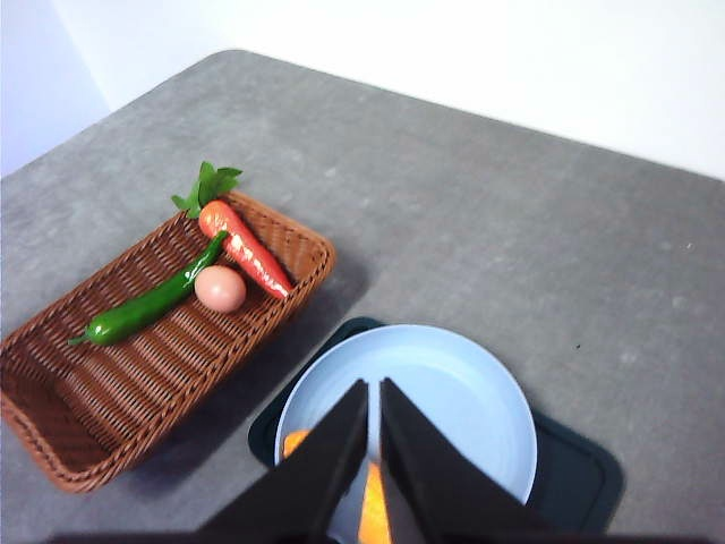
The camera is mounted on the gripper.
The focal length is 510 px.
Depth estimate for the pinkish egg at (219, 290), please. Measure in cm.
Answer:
49.5
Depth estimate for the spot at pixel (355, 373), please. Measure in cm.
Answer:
45.4
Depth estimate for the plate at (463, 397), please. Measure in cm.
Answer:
43.2
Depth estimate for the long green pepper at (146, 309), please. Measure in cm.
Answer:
50.7
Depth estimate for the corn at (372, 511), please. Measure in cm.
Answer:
34.0
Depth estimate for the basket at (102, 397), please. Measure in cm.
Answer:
47.1
